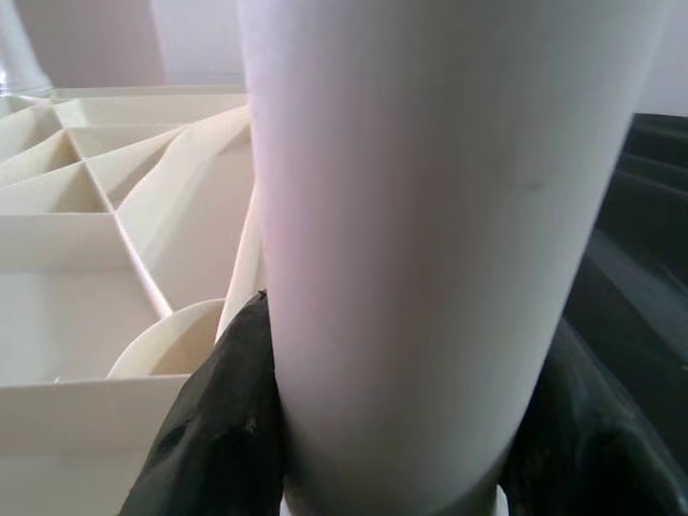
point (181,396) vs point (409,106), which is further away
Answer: Point (181,396).
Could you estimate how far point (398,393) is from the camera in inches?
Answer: ~2.0 inches.
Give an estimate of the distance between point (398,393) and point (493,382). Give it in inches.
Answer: ~0.5 inches.
